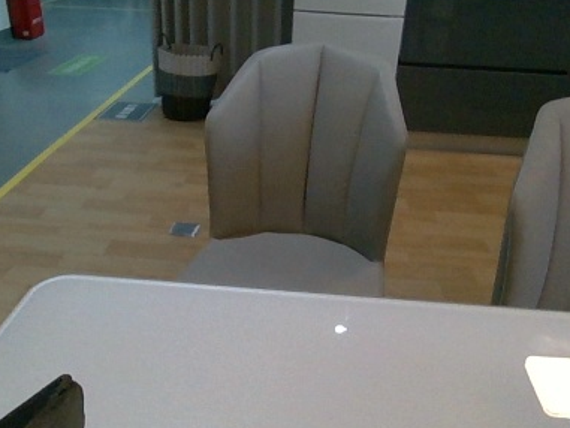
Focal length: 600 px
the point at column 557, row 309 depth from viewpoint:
121.4 cm
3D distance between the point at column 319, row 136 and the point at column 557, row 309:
60.1 cm
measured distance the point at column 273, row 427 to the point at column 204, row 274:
70.2 cm
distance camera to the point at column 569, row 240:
116.5 cm
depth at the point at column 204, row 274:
124.4 cm
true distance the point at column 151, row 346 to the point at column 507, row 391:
39.8 cm
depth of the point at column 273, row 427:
56.5 cm
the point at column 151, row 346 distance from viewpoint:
67.8 cm
